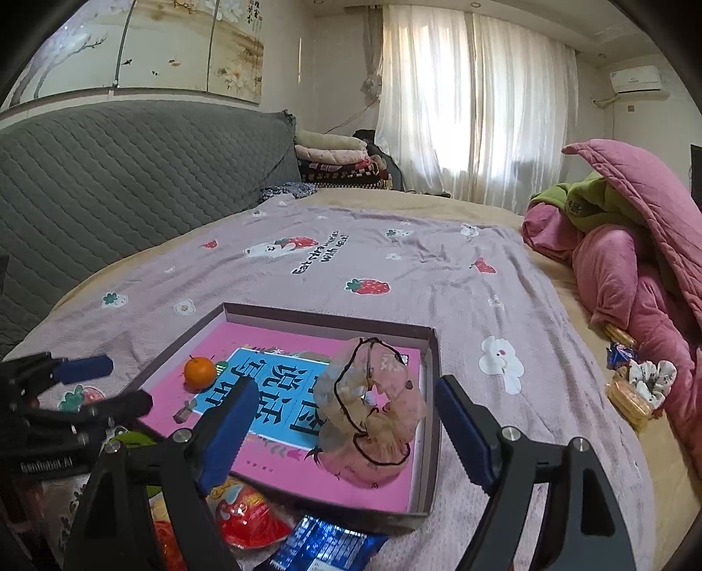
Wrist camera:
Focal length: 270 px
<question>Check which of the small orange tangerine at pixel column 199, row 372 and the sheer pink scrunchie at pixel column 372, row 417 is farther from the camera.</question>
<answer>the small orange tangerine</answer>
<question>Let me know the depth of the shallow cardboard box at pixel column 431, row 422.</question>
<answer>8.2 inches</answer>
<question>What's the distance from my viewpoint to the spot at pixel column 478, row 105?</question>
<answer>71.7 inches</answer>
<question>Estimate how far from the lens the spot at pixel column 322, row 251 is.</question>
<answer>23.5 inches</answer>
